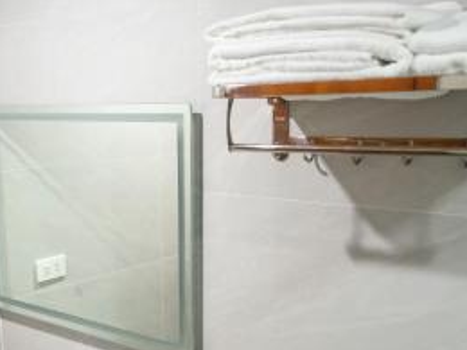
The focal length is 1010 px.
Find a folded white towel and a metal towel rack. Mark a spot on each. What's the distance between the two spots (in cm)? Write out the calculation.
Folded white towel: pixel (331, 18), depth ≈ 133.3 cm
Metal towel rack: pixel (462, 148), depth ≈ 140.1 cm
Gap in the image plane ≈ 25.2 cm
Depth gap = 140.1 − 133.3 = 6.8 cm
Total distance = √(gap in the image plane² + depth gap²) = √(25.2² + 6.8²) = 26.1 cm
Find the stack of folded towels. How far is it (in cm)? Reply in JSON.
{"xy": [392, 42], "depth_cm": 131.2}
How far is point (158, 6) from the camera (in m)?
1.829
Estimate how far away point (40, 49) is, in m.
2.071
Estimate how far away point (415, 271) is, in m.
1.566
